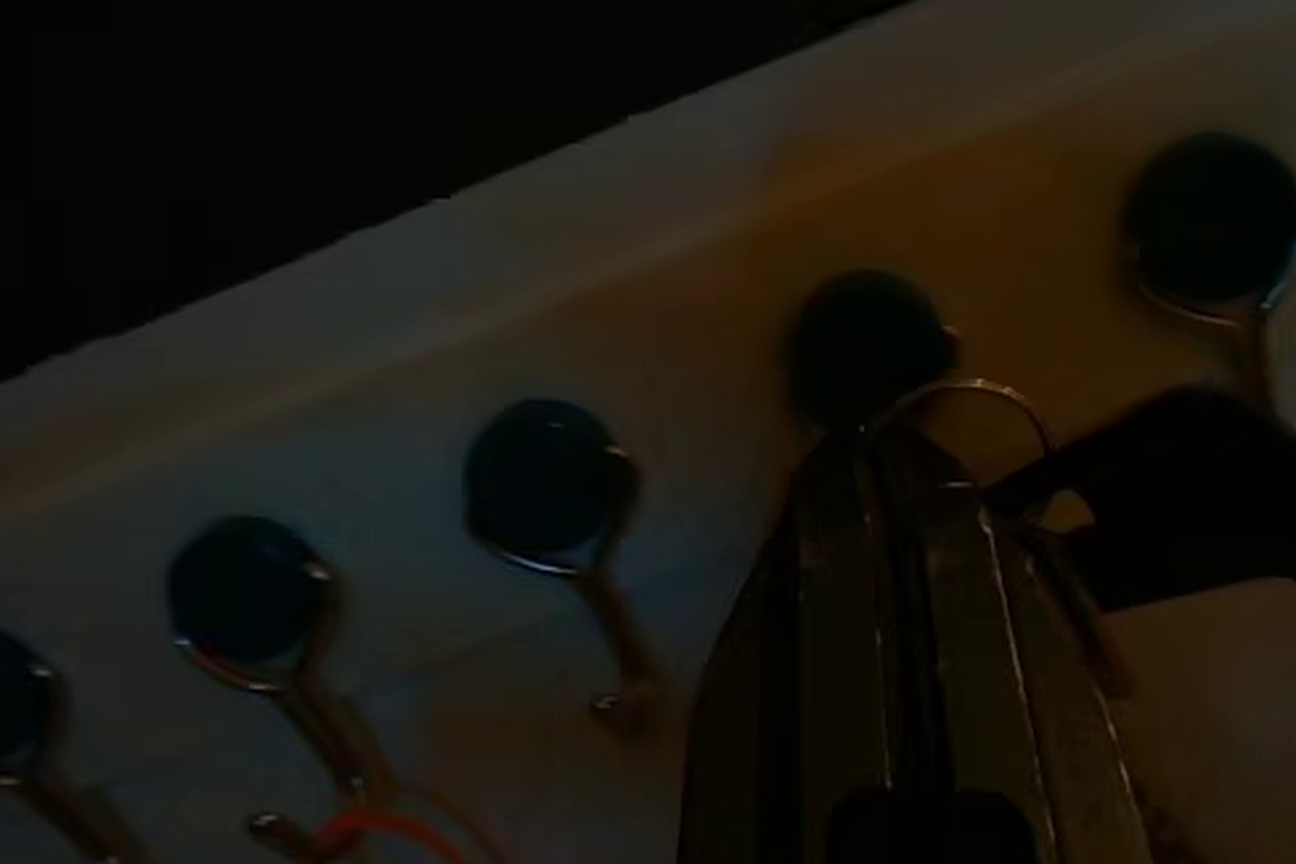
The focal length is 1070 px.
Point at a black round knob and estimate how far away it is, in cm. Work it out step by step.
Pixel: (245, 592)
Endpoints: (168, 591), (322, 591)
Apparent size = 322 - 168 = 154 px
True size ~ 2.0 cm
Distance = focal length * true size / apparent size = 1070 * 2.0 / 154 = 13.9 cm
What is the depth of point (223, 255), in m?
0.130
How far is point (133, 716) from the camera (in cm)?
13.8
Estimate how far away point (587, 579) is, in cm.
13.3
